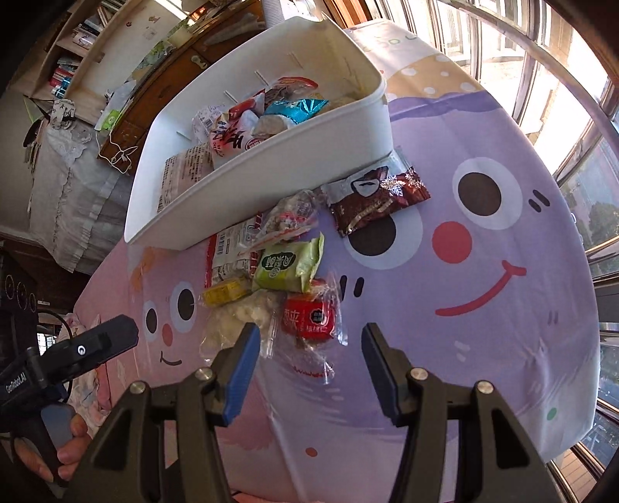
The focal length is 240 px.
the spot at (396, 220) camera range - 7.1in.
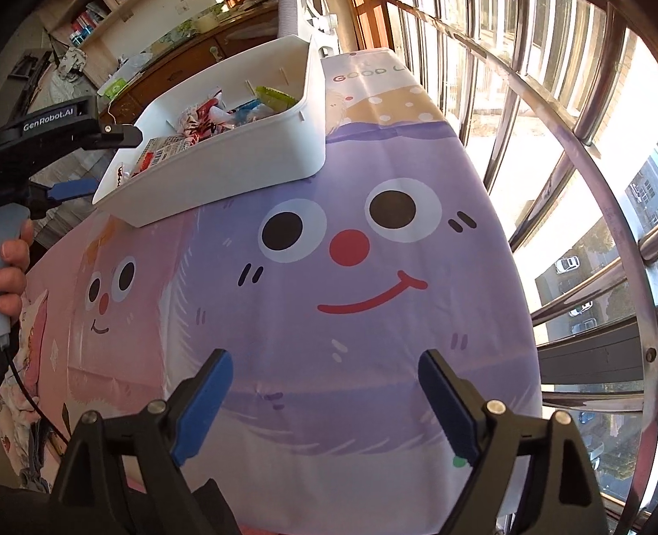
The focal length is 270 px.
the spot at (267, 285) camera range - 8.8in.
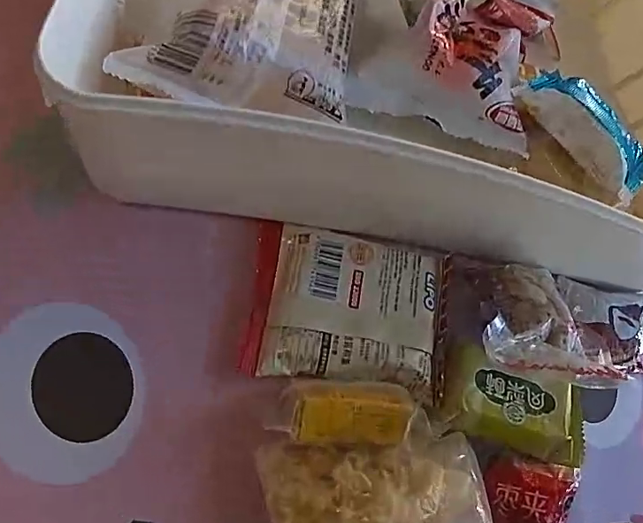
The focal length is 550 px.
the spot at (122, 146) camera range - 6.4in.
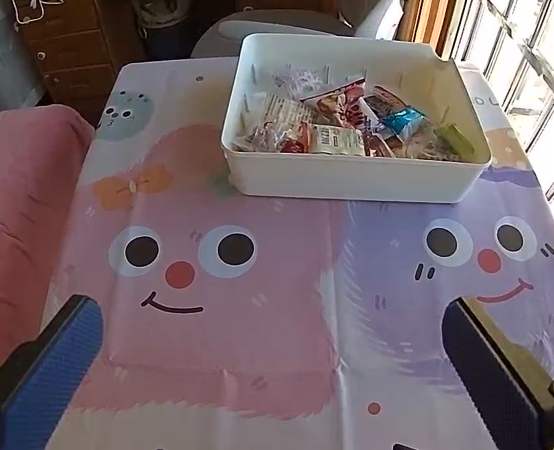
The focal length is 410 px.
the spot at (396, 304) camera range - 16.9in.
